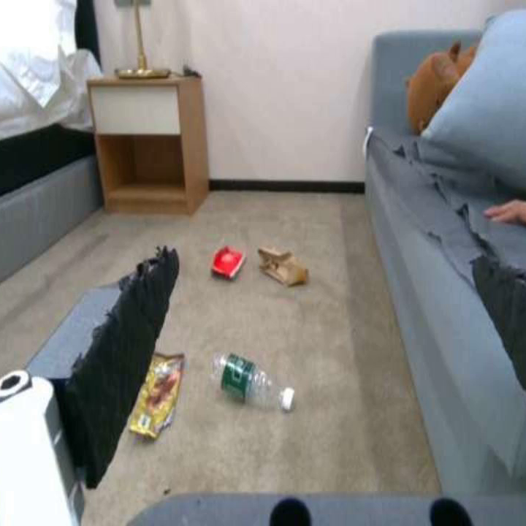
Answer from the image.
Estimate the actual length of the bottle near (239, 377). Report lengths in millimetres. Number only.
174
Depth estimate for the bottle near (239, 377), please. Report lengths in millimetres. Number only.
723
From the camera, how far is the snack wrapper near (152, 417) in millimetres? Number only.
708
